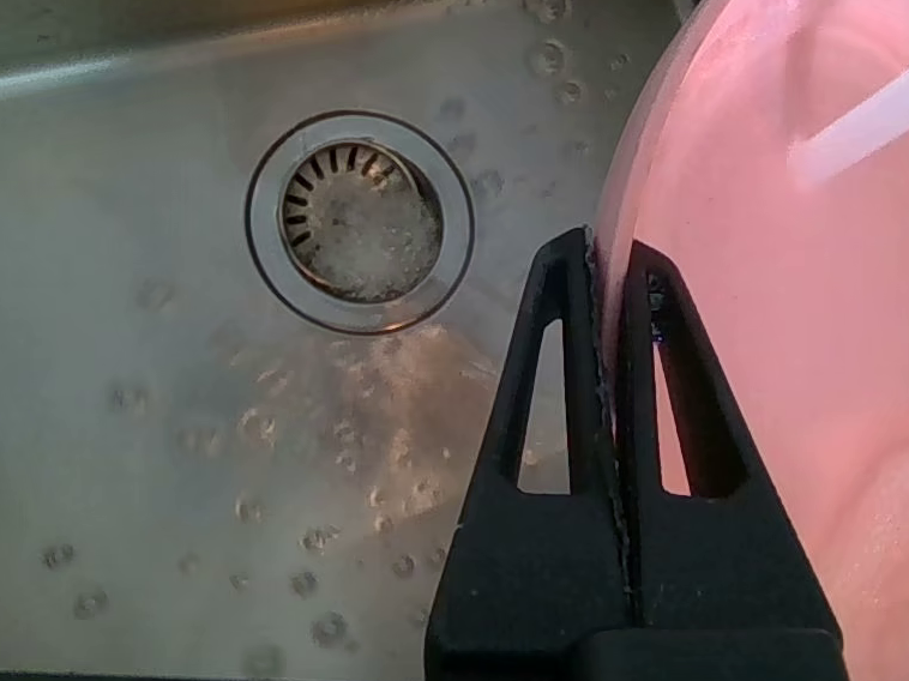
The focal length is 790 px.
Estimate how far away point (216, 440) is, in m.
0.369
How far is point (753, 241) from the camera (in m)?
0.181
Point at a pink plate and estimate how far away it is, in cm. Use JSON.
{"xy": [897, 285], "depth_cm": 20.8}
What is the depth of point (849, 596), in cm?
19.3
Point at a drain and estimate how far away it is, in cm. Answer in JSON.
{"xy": [359, 214], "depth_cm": 41.4}
